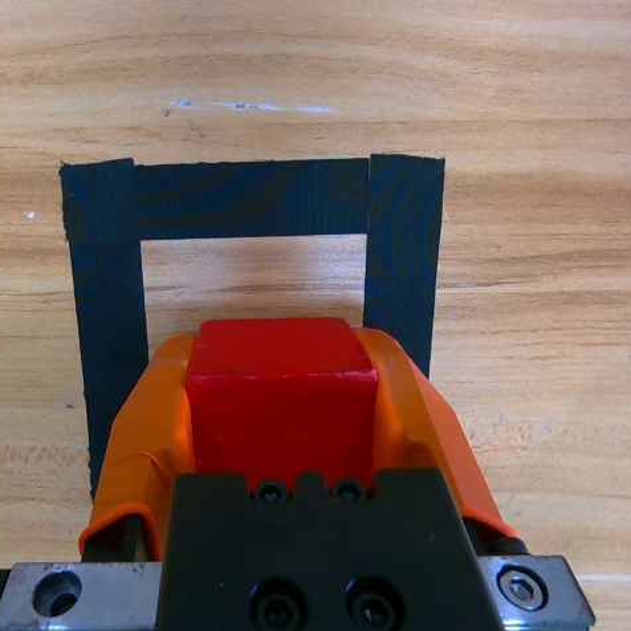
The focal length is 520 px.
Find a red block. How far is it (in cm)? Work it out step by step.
Location: (280, 390)
Edges: (190, 405), (374, 401)
Apparent span = √((374 - 190)² + (405 - 401)²) = 184 px
Physical span ≈ 3.9 cm
Depth = focal length · physical span / apparent span = 520 · 3.9 / 184 = 11.0 cm
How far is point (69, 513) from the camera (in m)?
0.17
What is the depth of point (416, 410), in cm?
10.1
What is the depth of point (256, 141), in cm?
13.7
